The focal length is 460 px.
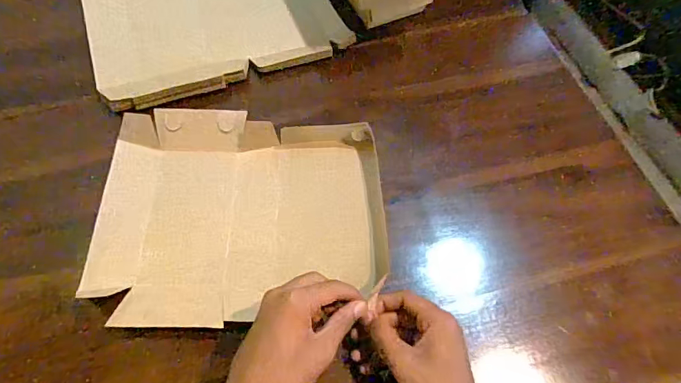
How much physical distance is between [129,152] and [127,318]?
19.2cm

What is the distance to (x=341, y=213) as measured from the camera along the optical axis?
497 mm

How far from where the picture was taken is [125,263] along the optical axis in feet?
1.55

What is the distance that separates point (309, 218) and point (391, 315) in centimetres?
14.5

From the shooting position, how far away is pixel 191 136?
21.21 inches

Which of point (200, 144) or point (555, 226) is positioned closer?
point (555, 226)

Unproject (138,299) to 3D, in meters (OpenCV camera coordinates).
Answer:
(-0.201, 0.108, 0.455)

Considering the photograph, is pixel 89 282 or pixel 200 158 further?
pixel 200 158

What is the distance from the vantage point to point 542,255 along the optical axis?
1.613ft

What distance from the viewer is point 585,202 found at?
46.2 centimetres

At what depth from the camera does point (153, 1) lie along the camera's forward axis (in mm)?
652

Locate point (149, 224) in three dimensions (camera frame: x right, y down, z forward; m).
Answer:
(-0.208, 0.036, 0.499)

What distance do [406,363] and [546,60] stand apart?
377 millimetres

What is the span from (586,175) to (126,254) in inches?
18.86

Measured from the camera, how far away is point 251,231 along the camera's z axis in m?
0.51

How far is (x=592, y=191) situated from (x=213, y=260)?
0.39 metres

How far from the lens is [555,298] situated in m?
0.48

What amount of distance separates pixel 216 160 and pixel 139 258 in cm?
13.9

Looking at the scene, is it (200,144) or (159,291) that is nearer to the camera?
(159,291)

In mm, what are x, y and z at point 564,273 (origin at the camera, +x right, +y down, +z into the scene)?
(231, 85, 473)

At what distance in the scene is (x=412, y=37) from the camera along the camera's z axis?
0.64 meters
